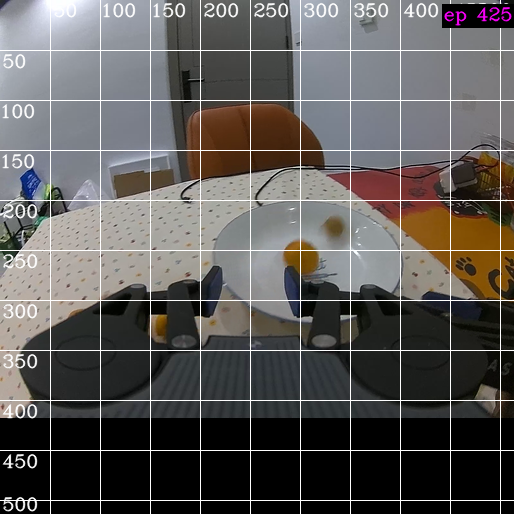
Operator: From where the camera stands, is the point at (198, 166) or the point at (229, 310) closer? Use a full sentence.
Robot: The point at (198, 166) and the point at (229, 310) differ in depth, and the closer of them is the point at (229, 310).
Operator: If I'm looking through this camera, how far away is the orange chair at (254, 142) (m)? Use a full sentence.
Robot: The z-distance from the camera to the orange chair at (254, 142) is 0.728 metres.
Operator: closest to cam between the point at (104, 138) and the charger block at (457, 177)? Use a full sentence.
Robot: Measured from the camera, the closer of the point at (104, 138) and the charger block at (457, 177) is the charger block at (457, 177).
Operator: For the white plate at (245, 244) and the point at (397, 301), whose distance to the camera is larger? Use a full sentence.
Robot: Between the white plate at (245, 244) and the point at (397, 301), the object deeper in the scene is the white plate at (245, 244).
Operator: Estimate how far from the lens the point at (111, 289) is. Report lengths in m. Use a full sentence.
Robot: From the lens, the point at (111, 289) is about 0.246 metres away.
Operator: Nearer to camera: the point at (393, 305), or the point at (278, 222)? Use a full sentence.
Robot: Of the point at (393, 305) and the point at (278, 222), the camera is closer to the point at (393, 305).
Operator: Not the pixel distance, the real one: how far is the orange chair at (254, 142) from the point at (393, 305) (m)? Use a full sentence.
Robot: A string stretched from the orange chair at (254, 142) to the point at (393, 305) would measure 0.706 metres.
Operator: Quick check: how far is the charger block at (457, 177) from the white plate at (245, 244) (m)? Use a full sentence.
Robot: The estimated distance from the white plate at (245, 244) to the charger block at (457, 177) is 0.540 metres.
